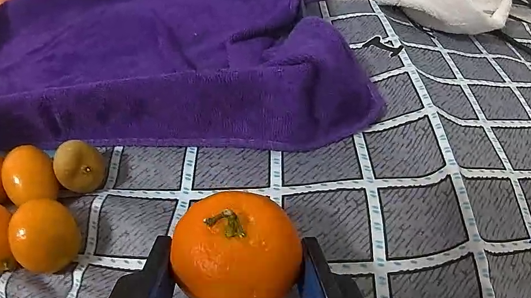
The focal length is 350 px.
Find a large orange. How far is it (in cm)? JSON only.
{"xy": [236, 246], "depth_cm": 9.2}
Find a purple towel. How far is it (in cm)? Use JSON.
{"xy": [199, 49], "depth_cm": 23.1}
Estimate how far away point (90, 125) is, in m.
0.18
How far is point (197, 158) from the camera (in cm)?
17.5
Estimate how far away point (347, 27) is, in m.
0.24
